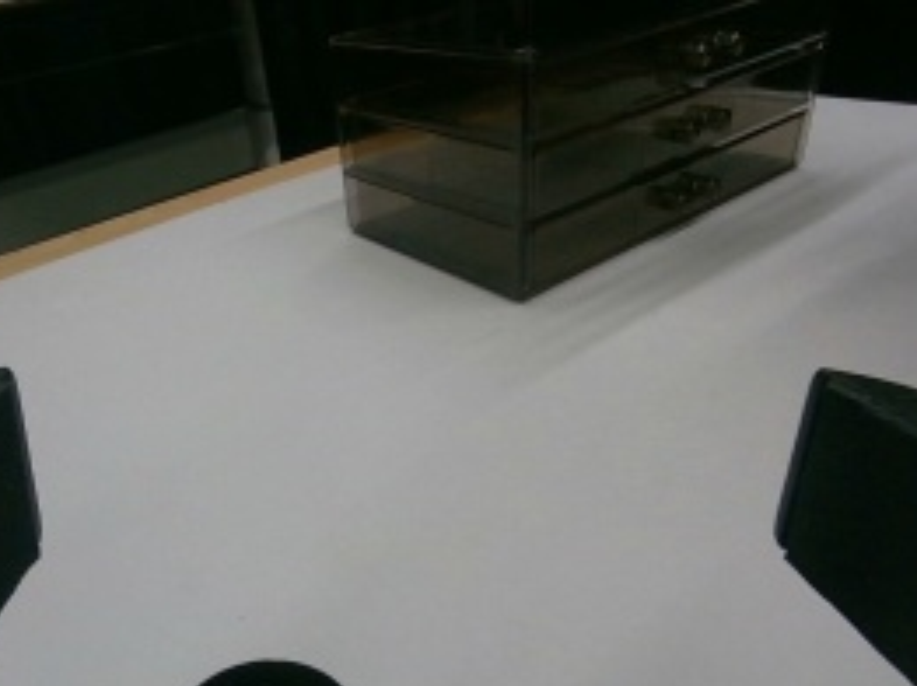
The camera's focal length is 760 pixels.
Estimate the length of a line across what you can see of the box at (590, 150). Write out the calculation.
Physical size: about 26.4 cm
Opposite edges: (341, 150), (799, 150)
Apparent size = 799 - 341 = 458 px
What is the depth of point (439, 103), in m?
0.334
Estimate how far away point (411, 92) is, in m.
0.346
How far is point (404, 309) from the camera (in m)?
0.354
